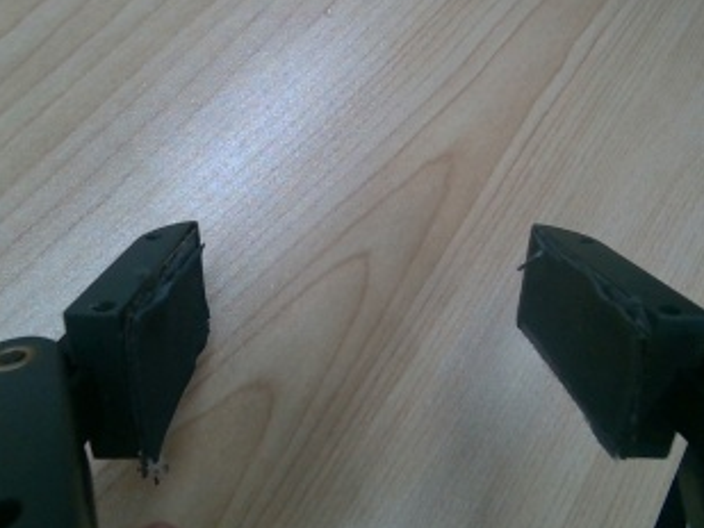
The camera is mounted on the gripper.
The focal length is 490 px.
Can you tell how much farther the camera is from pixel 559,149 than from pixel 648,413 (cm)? 7.5
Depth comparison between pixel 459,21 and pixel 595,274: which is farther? pixel 459,21
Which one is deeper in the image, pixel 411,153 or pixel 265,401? pixel 411,153
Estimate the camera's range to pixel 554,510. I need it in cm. 12.0
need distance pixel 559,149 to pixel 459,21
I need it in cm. 5.0
